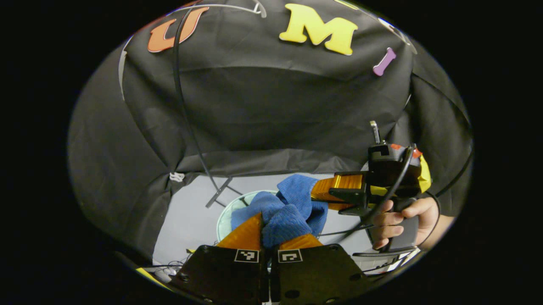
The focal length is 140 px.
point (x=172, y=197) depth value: 83.7 cm
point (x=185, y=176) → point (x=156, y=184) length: 27.8 cm
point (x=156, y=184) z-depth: 75.8 cm
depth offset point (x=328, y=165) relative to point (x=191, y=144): 30.0 cm
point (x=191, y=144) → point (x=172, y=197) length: 54.7 cm
